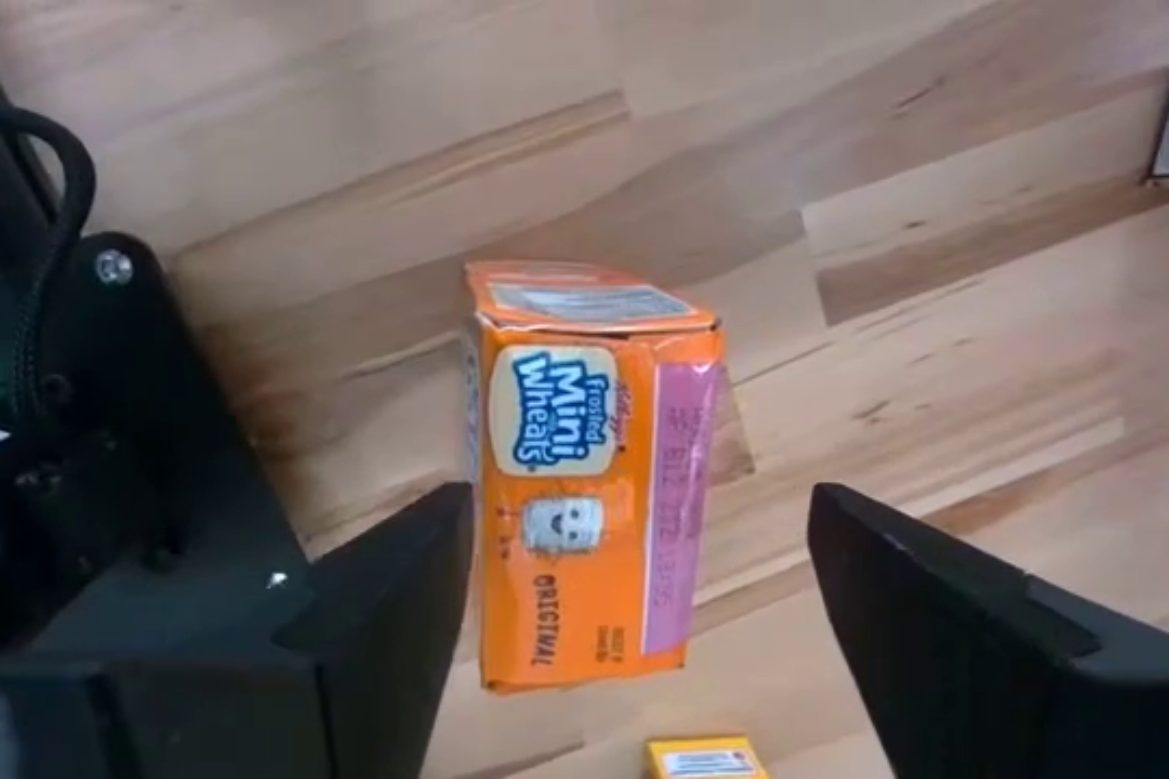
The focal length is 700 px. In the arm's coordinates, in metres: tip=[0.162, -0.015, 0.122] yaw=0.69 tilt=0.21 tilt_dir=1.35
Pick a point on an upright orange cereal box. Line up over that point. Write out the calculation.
Upright orange cereal box: pixel (581, 468)
Spot straight below the gripper: (634, 490)
Gap right in the picture: about -0.009 m
Gap up in the picture: about 0.005 m
Picture right, in the arm's axes = (cos(yaw), sin(yaw)) = (cos(0.69), sin(0.69)) = (0.771, 0.637)
Picture up, in the arm's axes = (-sin(yaw), cos(yaw)) = (-0.637, 0.771)
Move = gap right * picture right + gap up * picture up = -0.009 * (0.771, 0.637) + 0.005 * (-0.637, 0.771) = (-0.010, -0.002) m
Target = tip + move = (0.162, -0.015) + (-0.010, -0.002) = (0.152, -0.017) m
Distance to move = sqrt((-0.010)^2 + (-0.002)^2) = 0.010 m
Lined up already (within 0.02 m)? 0.010 < 0.02, so yes
